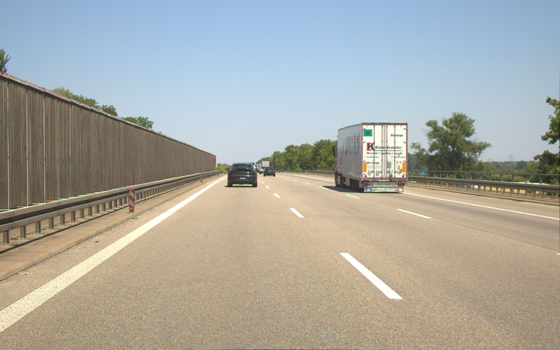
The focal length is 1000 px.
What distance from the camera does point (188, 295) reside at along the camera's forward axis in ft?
38.1

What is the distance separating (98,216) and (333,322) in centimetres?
1717

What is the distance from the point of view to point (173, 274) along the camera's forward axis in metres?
13.7

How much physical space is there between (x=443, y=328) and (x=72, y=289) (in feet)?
15.8

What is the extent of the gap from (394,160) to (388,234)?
33.8 metres

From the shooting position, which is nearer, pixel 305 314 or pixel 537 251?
pixel 305 314

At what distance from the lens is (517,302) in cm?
1121

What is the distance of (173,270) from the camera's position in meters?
14.3

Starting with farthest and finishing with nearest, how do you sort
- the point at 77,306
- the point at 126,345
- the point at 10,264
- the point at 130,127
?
the point at 130,127 > the point at 10,264 > the point at 77,306 > the point at 126,345

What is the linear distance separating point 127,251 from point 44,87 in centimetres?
925

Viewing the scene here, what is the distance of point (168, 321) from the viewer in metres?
9.71

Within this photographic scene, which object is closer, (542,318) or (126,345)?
(126,345)

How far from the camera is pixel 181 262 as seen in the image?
1546cm

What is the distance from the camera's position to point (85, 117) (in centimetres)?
3082

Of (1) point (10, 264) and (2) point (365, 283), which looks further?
(1) point (10, 264)

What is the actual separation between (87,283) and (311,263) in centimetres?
423

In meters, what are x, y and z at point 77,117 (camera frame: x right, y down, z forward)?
(-5.94, -1.60, 29.59)

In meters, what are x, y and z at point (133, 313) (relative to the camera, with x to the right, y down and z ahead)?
(-1.47, 1.44, 10.13)

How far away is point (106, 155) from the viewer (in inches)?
1390

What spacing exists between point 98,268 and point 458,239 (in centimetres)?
900

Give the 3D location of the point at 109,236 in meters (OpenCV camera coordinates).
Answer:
(-3.40, 1.31, 20.18)

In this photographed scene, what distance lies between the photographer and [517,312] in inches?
415

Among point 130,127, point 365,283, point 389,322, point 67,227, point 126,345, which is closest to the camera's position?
point 126,345
